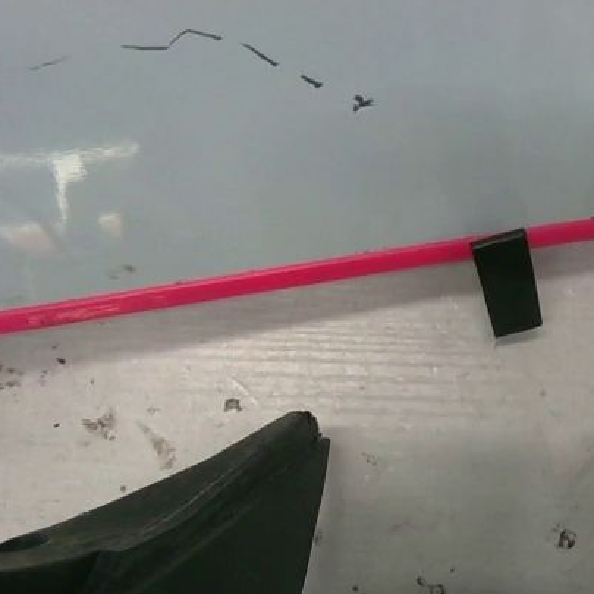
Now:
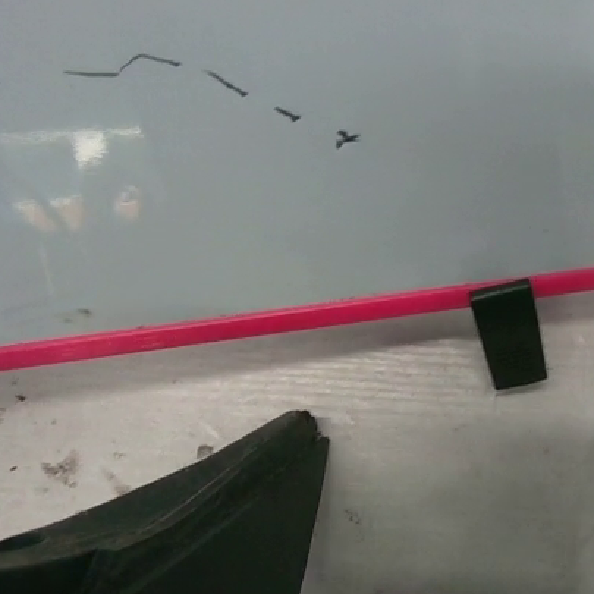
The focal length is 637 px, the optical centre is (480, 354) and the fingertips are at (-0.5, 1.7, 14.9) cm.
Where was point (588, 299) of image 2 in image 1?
[576, 252]
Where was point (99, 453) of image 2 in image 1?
[134, 409]
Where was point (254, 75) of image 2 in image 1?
[285, 46]
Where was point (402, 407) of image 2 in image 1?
[411, 358]
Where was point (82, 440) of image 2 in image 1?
[118, 397]
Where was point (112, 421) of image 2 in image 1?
[145, 379]
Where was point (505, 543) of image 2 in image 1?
[508, 478]
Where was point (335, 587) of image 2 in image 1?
[354, 525]
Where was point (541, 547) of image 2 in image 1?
[542, 483]
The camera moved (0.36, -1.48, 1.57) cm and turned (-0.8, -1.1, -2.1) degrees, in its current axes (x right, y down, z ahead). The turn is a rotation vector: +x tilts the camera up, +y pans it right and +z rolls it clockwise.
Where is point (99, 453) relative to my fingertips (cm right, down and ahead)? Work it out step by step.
Same point in image 1: (134, 409)
Lens distortion: small
Without the rotation = (134, 409) rotated by (0.8, 1.1, 2.1) degrees = (148, 387)
Shift in y = 387 - 453 = -66 px
Pixels from centre = 387 - 354 = 33 px
Depth = (focal length × move down - pixels from centre × move ahead) / shift = (637 × (-1.48) - 33 × 1.57) / (-66) = (-942.76 - 51.81) / (-66) = -994.57 / (-66) = 15.1 cm
Right of the camera = (x - centre x) × depth / focal length = (99 - 480) × 15.1 / 637 = -9.0 cm
Down from the camera = (y - centre y) × depth / focal length = (453 - 354) × 15.1 / 637 = 2.3 cm
Offset = (right, down, depth) - fingertips = (-9.0, 2.3, 15.1) - (-0.5, 1.7, 14.9) = (-8.5, 0.6, 0.2) cm
Between the fingers? no
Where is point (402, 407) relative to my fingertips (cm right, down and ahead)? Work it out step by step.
Same point in image 1: (411, 358)
Lens distortion: small
Without the rotation = (411, 358) rotated by (0.8, 1.1, 2.1) degrees = (423, 347)
Shift in y = 347 - 407 = -60 px
Pixels from centre = 347 - 354 = -7 px
Depth = (focal length × move down - pixels from centre × move ahead) / shift = (637 × (-1.48) - (-7) × 1.57) / (-60) = (-942.76 - (-10.99)) / (-60) = -931.77 / (-60) = 15.5 cm
Right of the camera = (x - centre x) × depth / focal length = (402 - 480) × 15.5 / 637 = -1.9 cm
Down from the camera = (y - centre y) × depth / focal length = (407 - 354) × 15.5 / 637 = 1.3 cm
Offset = (right, down, depth) - fingertips = (-1.9, 1.3, 15.5) - (-0.5, 1.7, 14.9) = (-1.4, -0.4, 0.6) cm
Between the fingers? maybe
